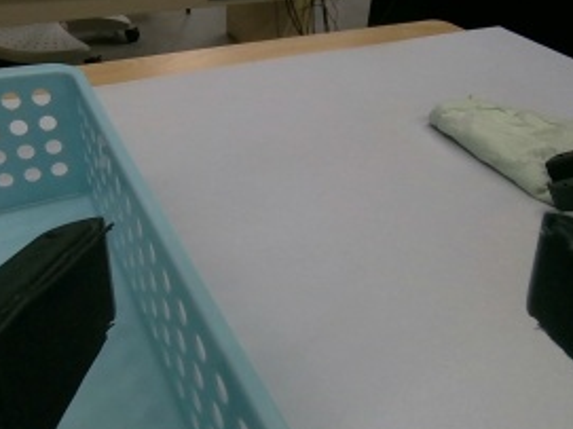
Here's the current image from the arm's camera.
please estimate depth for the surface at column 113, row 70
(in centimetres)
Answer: 47.1 cm
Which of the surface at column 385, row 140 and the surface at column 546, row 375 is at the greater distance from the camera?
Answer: the surface at column 385, row 140
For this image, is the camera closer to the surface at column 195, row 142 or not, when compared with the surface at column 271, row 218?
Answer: no
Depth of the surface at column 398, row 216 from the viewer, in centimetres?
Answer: 31.0 cm
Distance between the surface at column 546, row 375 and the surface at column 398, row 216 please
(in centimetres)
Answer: 12.4 cm
